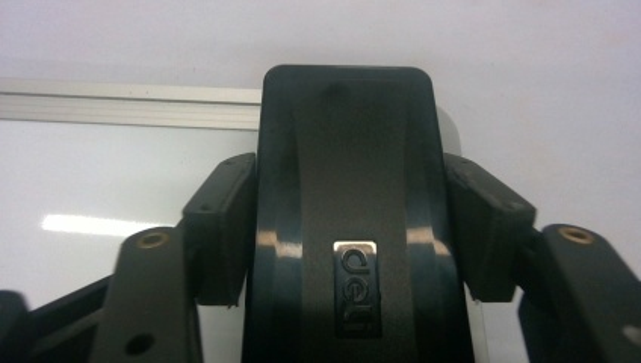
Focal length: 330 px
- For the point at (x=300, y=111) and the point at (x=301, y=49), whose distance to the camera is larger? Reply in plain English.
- Looking at the point at (x=300, y=111) and the point at (x=301, y=49), the one further back is the point at (x=301, y=49).
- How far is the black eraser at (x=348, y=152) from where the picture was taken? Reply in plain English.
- Relative to the camera, the black eraser at (x=348, y=152) sits at a depth of 8.0 centimetres.
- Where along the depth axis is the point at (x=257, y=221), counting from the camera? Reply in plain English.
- In camera coordinates, the point at (x=257, y=221) has a depth of 7.4 centimetres.
